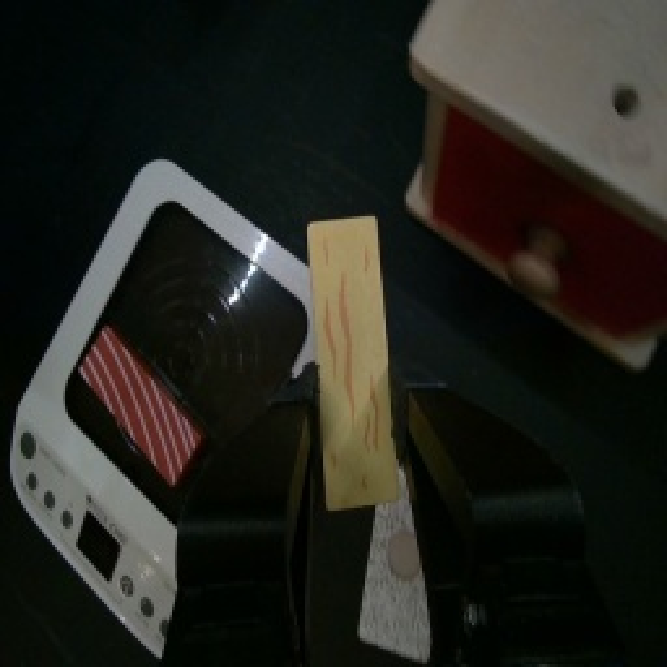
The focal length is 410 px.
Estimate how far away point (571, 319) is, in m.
0.221
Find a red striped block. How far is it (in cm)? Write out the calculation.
Position in the image: (141, 407)
Opposite edges: (93, 347), (186, 459)
Size in the image = sqrt((186 - 93)^2 + (459 - 347)^2) = 146 px
Actual size ≈ 7.9 cm
Distance from the camera = focal length * actual size / size in the image = 410 * 7.9 / 146 = 22.2 cm
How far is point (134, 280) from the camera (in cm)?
25.5
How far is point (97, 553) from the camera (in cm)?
23.5
